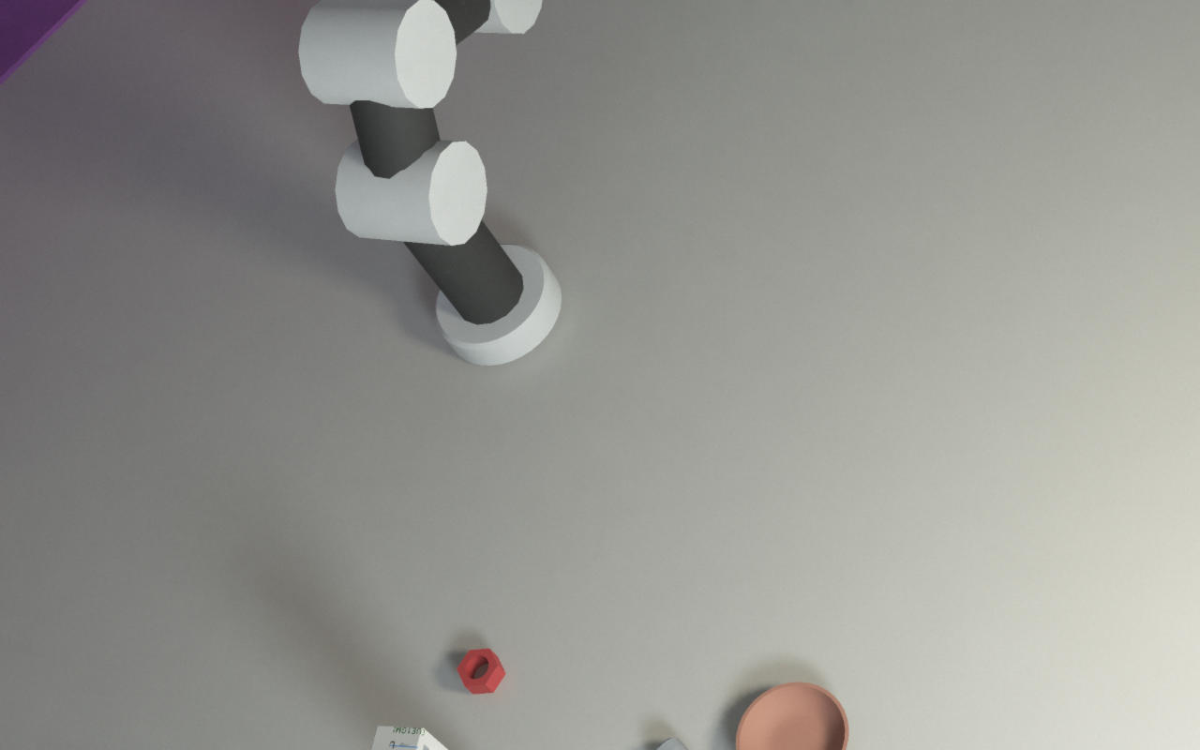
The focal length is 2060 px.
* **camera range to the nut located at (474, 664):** 1.7 metres.
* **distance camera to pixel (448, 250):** 1.8 metres.
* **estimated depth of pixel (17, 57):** 2.4 metres.
